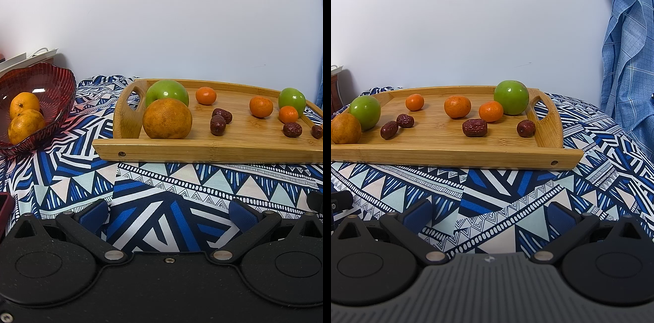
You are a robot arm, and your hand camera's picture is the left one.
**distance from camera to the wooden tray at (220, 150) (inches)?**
7.0 inches.

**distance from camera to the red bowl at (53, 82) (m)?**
0.289 meters.

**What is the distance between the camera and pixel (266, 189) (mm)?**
162 millimeters.

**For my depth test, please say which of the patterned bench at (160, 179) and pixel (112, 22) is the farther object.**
Pixel (112, 22).

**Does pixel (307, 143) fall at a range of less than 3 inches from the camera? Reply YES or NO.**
NO.

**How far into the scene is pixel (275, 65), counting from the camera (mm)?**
462 millimeters.

